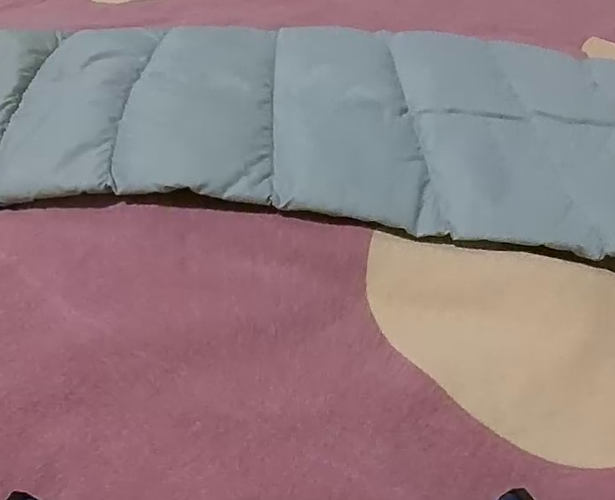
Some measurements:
**Estimate the real-world distance between the pink spotted blanket @ (183, 396) and the point at (506, 354).**
8 cm.

**Estimate the real-world distance between the point at (167, 310) and the point at (510, 309).**
9 cm.

**Estimate the real-world distance between the point at (84, 290) and the point at (170, 86).**
10 cm.

**Estimate the real-world distance between the point at (76, 369) and the point at (271, 16).**
25 cm.

**Of the point at (76, 369) and the point at (170, 86), which lies nearer to the camera?**
The point at (76, 369).

